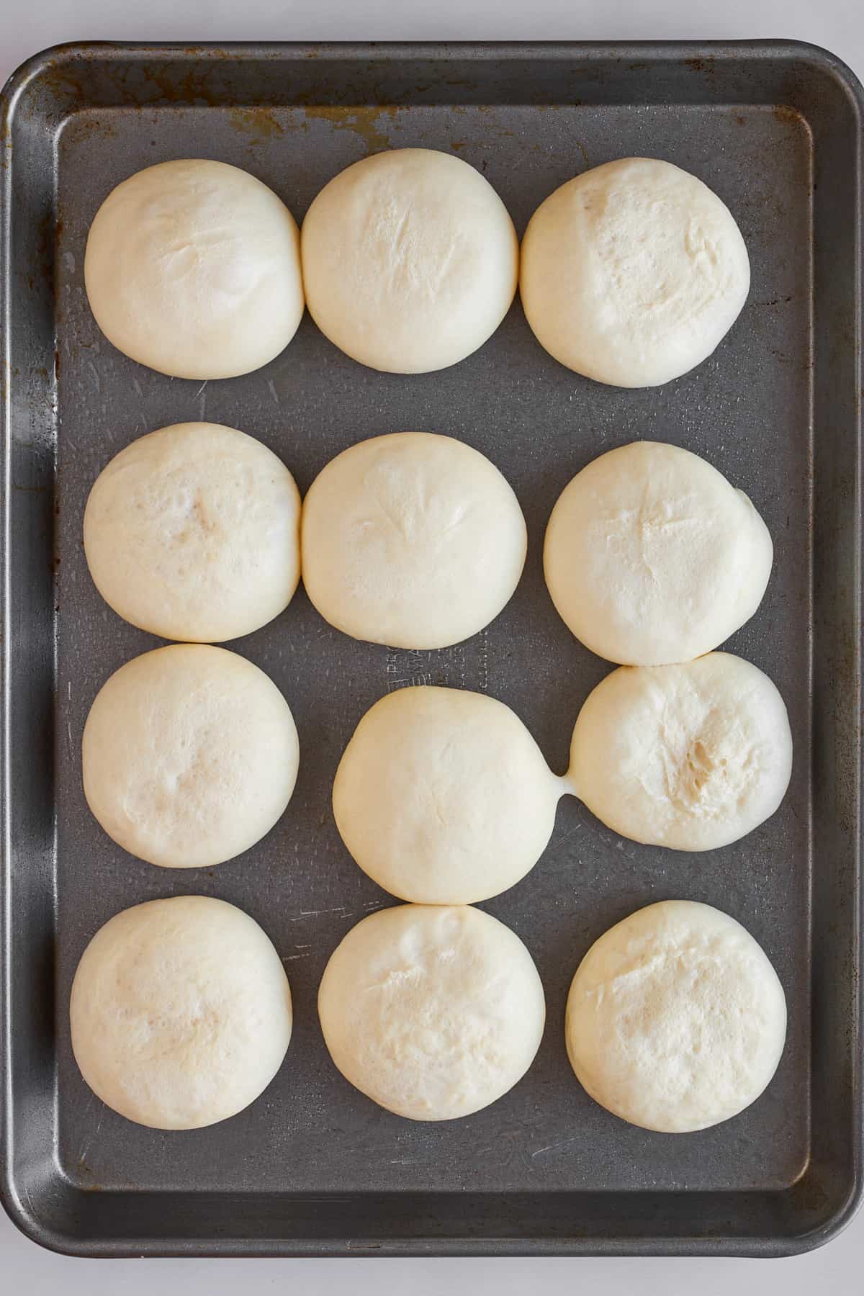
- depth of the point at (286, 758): 20.8in
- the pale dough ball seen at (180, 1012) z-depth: 20.4in
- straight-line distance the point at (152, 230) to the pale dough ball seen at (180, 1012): 11.1in
